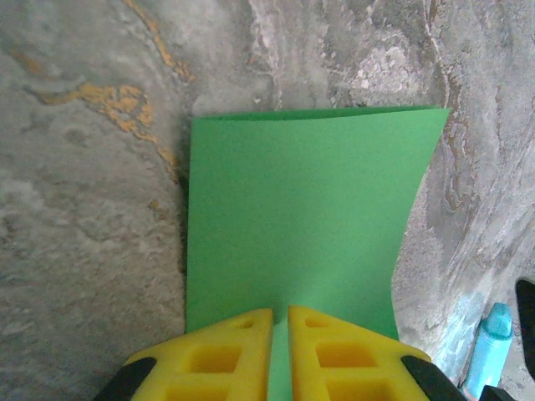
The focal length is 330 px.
Is the paper plane seen at (293, 218) within 0.02 meters of the gripper's line of approach?
no
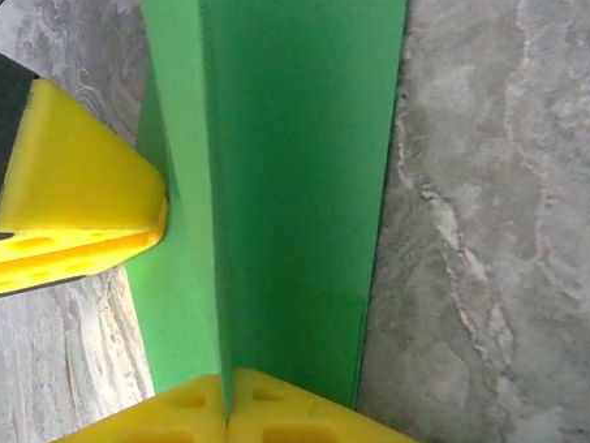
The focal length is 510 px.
Is the paper plane seen at (300, 87) within 0.03 meters of the gripper's line of approach?
no
